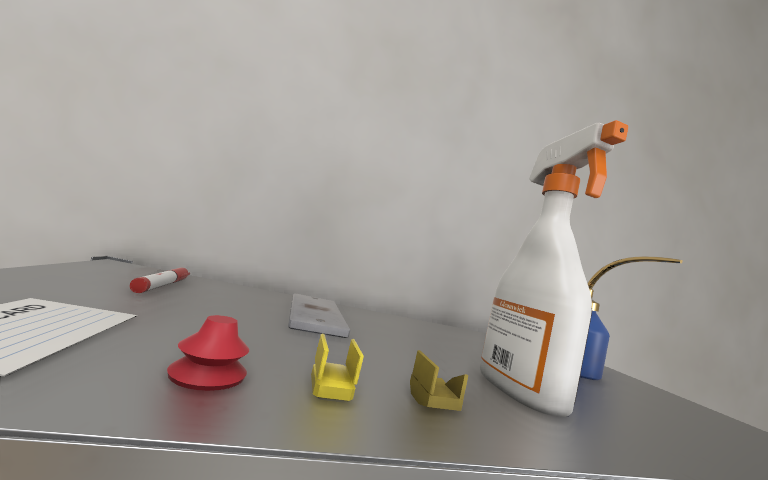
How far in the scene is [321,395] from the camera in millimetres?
204

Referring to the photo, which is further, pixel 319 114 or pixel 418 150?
pixel 418 150

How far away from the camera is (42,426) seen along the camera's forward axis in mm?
128

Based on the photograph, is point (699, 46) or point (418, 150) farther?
point (699, 46)

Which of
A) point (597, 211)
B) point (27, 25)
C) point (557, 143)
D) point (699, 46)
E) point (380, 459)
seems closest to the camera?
point (380, 459)

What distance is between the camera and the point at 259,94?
58.4 centimetres

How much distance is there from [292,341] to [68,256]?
46.7 centimetres

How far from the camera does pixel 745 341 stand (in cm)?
91.6

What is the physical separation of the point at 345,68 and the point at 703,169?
100.2 cm

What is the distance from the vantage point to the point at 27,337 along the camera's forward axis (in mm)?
192

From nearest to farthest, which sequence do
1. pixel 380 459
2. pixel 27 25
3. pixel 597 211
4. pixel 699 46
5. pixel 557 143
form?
1. pixel 380 459
2. pixel 557 143
3. pixel 27 25
4. pixel 597 211
5. pixel 699 46

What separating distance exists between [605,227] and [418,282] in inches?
20.05

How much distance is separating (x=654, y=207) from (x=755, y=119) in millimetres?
481

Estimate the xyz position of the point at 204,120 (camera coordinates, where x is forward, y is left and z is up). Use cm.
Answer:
(56.0, 31.7, 21.1)

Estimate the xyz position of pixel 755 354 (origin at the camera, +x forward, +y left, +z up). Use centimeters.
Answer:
(92.6, -108.6, -33.5)

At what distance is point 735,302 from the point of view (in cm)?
90.6

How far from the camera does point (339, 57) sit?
2.040 feet

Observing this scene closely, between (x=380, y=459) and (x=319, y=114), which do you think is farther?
(x=319, y=114)

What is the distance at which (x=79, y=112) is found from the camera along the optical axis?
1.686ft

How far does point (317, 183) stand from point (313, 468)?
517 millimetres

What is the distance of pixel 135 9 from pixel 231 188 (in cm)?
33.1

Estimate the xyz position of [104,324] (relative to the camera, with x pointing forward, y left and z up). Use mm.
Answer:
(238, 210, -63)

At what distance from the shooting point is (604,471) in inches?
7.90
